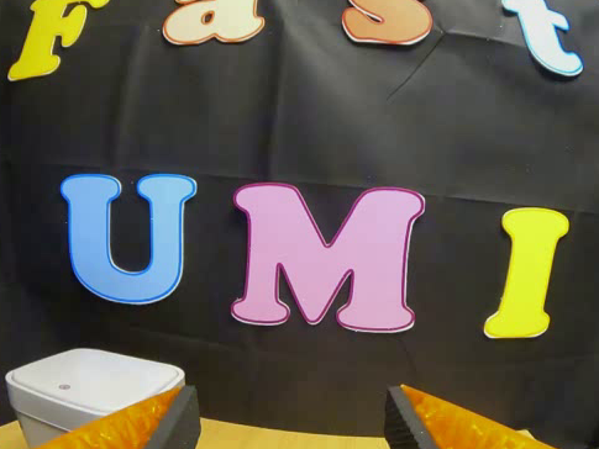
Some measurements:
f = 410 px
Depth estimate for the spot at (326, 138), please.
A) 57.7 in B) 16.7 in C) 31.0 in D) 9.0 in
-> C
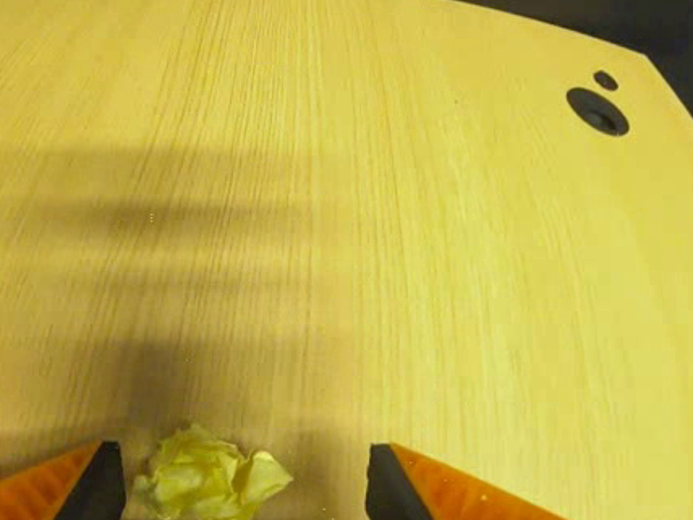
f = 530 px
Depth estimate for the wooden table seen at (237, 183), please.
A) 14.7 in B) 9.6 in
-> B
